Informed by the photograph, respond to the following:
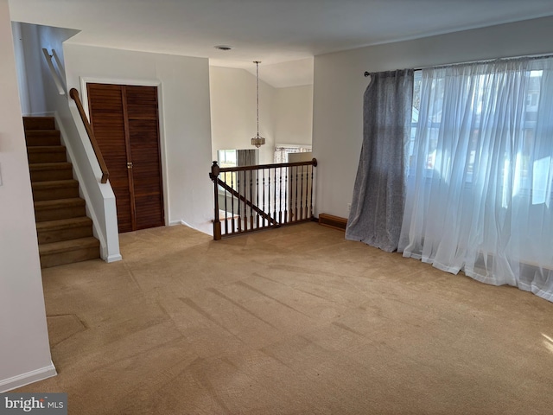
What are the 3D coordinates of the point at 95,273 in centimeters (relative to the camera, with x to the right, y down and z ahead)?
(-180, 66, 383)

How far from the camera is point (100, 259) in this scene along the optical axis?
423cm

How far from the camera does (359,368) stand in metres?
2.33

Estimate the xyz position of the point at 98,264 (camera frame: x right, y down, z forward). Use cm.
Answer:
(-188, 61, 407)

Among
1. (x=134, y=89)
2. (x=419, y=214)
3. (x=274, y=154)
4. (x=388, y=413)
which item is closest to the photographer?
(x=388, y=413)

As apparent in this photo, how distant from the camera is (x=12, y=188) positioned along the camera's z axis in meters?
2.00

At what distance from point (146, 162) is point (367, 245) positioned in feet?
10.9

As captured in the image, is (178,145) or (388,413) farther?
(178,145)

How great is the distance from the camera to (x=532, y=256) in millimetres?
3449

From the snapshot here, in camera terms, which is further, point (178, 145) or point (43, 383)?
point (178, 145)

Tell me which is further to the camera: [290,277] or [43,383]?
[290,277]

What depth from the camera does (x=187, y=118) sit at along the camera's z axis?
5.80 meters

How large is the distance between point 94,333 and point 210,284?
3.59ft

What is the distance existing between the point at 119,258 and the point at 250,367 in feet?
8.11

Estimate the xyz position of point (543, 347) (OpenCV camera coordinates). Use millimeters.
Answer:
(1782, 939, 2570)

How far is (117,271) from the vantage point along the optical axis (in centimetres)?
386

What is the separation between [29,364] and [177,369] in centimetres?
82

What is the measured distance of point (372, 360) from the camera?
2.40m

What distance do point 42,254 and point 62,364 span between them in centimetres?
195

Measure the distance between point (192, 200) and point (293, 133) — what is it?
128 inches

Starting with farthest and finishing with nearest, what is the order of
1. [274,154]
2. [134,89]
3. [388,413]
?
1. [274,154]
2. [134,89]
3. [388,413]

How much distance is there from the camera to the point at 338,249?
457cm

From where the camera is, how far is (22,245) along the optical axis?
2.07 metres
